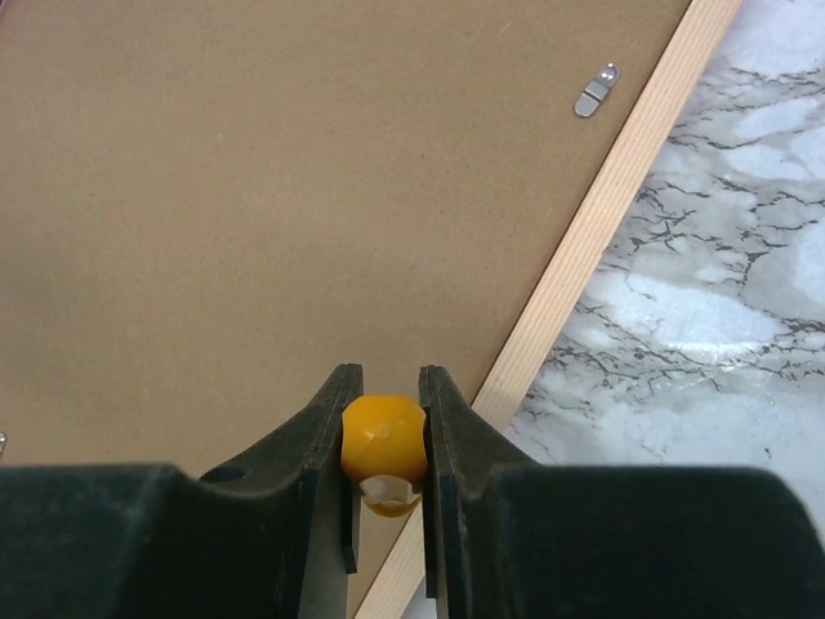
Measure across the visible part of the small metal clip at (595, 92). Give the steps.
True size ≈ 2.3 cm
Opposite edges: (577, 115), (615, 67)
Apparent size = √((615 − 577)² + (115 − 67)²) = 61 px
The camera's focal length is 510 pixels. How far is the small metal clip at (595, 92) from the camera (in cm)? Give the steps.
Distance from the camera = focal length × true size / apparent size = 510 × 2.3 / 61 = 19.2 cm
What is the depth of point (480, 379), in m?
0.20
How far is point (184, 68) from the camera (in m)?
0.24
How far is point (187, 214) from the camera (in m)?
0.23
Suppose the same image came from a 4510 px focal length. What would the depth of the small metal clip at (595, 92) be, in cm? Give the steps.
Distance from the camera = focal length × true size / apparent size = 4510 × 2.3 / 61 = 170.0 cm
